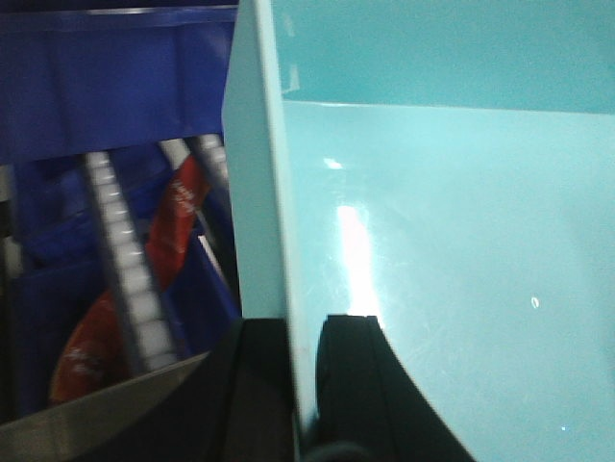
1. The dark crate at (x=44, y=289) or point (x=144, y=21), farther from camera?
The dark crate at (x=44, y=289)
2. Measure how far point (x=583, y=431) and the light turquoise plastic tub at (x=452, y=240) are from each other.
9.7 cm
3. What's the camera's distance to point (x=98, y=115)?
58.0 cm
4. Point (x=144, y=21) from the dark crate at (x=44, y=289), distance?
67.4 cm
5. Is the light turquoise plastic tub at (x=452, y=240) less than 54 cm away from where the picture was taken?
Yes
6. Please identify which of point (x=583, y=431) and point (x=285, y=280) is nearest the camera.
Point (x=285, y=280)
7. How far off is point (x=341, y=322) from whoever took this picture?
10.0 cm
8. camera to point (x=522, y=328) distance pls
21.9 cm
